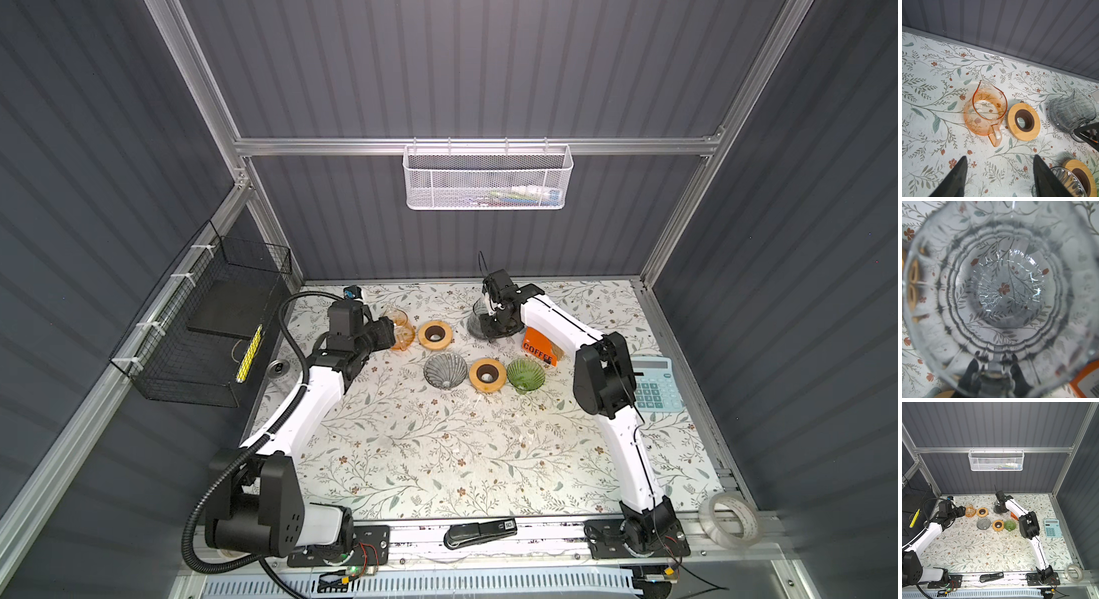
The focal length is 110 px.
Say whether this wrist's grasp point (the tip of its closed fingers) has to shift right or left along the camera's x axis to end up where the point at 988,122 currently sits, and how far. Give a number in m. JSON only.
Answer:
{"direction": "left", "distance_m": 0.021}

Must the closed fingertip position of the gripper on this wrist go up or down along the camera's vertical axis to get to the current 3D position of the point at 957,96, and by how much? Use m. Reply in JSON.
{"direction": "up", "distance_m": 0.056}

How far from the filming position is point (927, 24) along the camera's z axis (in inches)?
14.47

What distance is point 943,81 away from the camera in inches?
12.19

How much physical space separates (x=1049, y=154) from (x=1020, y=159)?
0.095 m

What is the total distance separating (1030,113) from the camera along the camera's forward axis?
32.0 centimetres

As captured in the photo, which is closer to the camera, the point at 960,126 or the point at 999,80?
the point at 960,126

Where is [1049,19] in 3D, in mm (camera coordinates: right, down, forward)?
(155, -232, 351)

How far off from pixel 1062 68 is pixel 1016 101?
13.23 inches

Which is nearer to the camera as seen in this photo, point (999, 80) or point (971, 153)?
point (971, 153)

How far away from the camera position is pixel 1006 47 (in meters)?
0.440

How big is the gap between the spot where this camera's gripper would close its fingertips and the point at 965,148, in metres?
0.191

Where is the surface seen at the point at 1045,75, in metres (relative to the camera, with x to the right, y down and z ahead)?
(0.183, -0.086, 0.451)

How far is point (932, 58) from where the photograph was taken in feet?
1.076

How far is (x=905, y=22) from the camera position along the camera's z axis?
0.364 meters

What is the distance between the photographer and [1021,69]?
424mm

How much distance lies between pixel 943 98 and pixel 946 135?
0.089m

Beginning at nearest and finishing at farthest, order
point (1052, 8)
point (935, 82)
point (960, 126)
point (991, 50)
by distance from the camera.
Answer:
1. point (960, 126)
2. point (935, 82)
3. point (1052, 8)
4. point (991, 50)

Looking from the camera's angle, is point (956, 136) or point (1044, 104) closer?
point (956, 136)

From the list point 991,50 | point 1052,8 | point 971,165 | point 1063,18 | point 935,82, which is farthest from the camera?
point 991,50

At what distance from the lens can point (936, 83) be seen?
11.81 inches

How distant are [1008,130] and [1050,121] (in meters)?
0.155

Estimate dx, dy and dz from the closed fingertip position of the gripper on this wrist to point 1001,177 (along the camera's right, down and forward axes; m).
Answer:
(0.004, 0.120, 0.162)

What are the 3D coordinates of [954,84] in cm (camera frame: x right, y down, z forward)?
(-13.1, -3.6, 31.5)

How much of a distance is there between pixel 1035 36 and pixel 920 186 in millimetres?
496

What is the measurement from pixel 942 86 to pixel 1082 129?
1.279 ft

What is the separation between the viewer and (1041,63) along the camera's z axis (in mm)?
511
